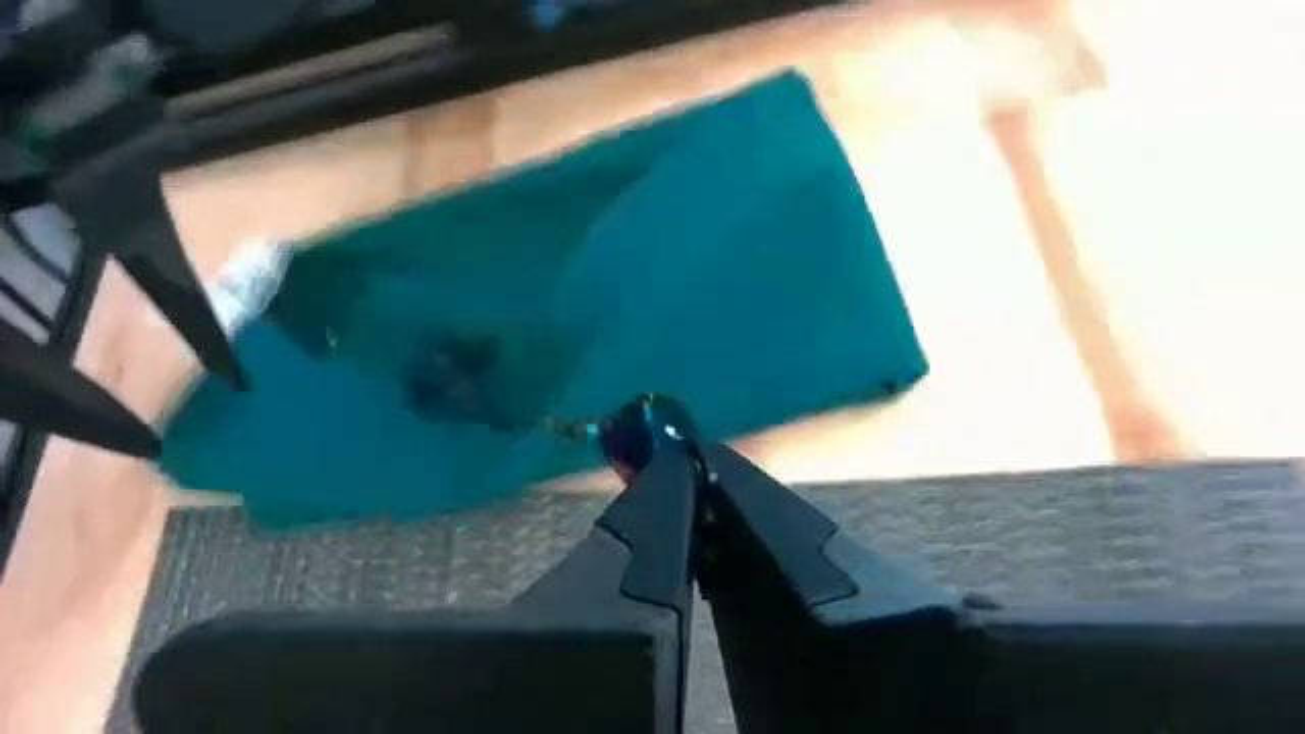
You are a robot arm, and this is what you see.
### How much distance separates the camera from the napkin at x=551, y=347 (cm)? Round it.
24 cm.

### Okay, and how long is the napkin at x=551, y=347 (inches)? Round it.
11 in.

